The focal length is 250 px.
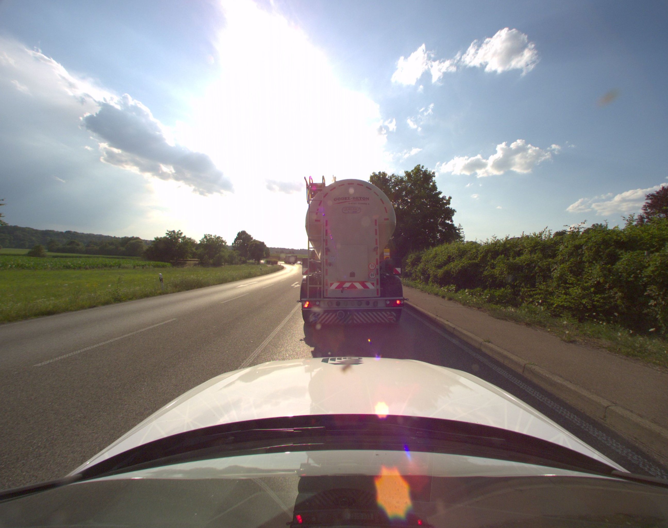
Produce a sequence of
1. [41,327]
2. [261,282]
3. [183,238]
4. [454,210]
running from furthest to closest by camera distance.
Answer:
[183,238] → [454,210] → [261,282] → [41,327]

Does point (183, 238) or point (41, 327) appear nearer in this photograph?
point (41, 327)

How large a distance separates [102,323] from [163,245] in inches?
2800

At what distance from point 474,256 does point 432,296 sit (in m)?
2.38

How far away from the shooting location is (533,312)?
6.13 metres

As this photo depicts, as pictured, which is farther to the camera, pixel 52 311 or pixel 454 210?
pixel 454 210

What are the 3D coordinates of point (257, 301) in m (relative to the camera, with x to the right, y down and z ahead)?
(-3.36, 1.58, 10.31)

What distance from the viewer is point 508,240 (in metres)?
9.41

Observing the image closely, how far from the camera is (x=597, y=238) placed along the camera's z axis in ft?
18.5

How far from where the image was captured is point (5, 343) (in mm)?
4862

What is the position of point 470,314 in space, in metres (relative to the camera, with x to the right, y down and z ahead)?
(3.58, 1.39, 6.79)

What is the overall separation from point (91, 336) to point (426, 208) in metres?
26.6

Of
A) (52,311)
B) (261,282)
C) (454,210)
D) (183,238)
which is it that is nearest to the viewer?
(52,311)

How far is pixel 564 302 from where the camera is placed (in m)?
5.68

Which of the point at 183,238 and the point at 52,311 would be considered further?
the point at 183,238

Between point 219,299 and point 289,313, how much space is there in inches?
190

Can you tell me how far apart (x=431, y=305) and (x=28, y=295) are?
1617 centimetres

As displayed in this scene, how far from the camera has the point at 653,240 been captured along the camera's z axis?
5050mm

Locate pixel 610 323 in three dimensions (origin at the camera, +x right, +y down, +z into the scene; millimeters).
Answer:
(5352, 1184, 4916)

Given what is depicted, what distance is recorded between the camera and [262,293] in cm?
1332

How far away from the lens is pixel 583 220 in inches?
262

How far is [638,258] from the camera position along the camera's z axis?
15.3 ft

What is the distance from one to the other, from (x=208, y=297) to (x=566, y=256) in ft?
43.0
